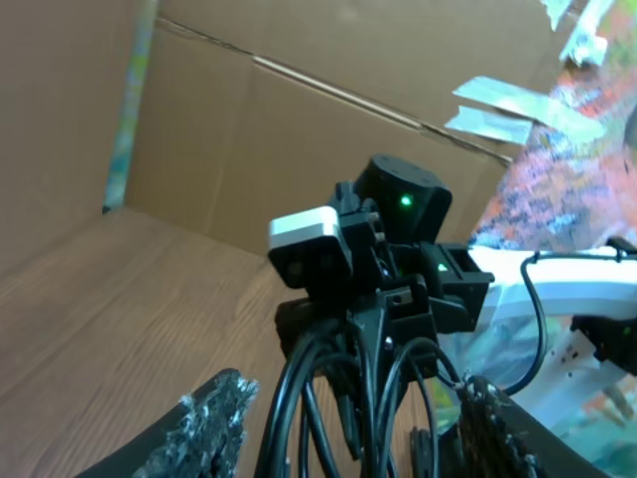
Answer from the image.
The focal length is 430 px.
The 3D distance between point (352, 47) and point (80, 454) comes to 32 inches.
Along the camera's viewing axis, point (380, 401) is 9 inches out.
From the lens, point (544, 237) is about 39 inches away.
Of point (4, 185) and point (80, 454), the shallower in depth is point (80, 454).
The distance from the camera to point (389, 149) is 37 inches.
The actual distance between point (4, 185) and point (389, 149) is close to 27 inches.
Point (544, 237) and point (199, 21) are 36 inches apart.
